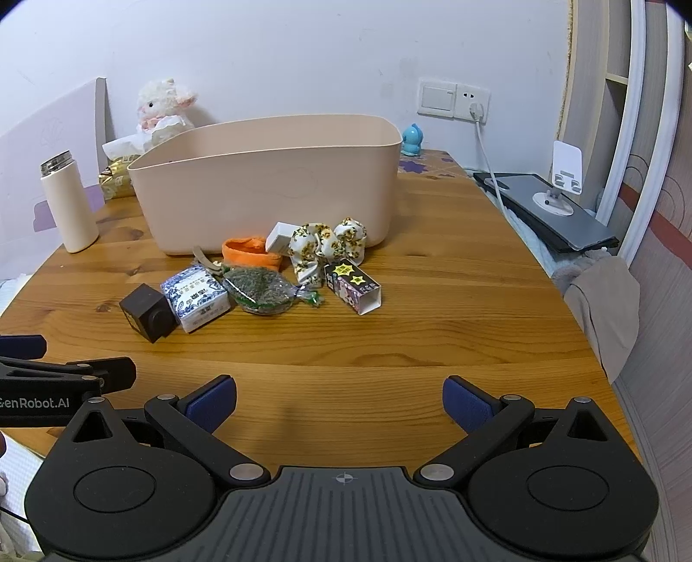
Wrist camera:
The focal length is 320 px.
(1) Which is farther away in this picture, the spot at pixel (x=398, y=396) or the spot at pixel (x=588, y=180)? Reply in plain English.
Solution: Seen from the camera, of the spot at pixel (x=398, y=396) and the spot at pixel (x=588, y=180) the further one is the spot at pixel (x=588, y=180).
(2) what depth is the spot at pixel (x=498, y=97) at
Reply in plain English.
Solution: The distance between the camera and the spot at pixel (x=498, y=97) comes out to 584 mm.
(3) What distance separates the spot at pixel (x=398, y=396) from the spot at pixel (x=538, y=346)? Reply in plain English.
Solution: The vector from the spot at pixel (x=398, y=396) to the spot at pixel (x=538, y=346) has a length of 137 mm.
(4) Guess how far the spot at pixel (x=152, y=467) is from the lens. Reply in plain English.
Solution: Seen from the camera, the spot at pixel (x=152, y=467) lies at a depth of 52 mm.
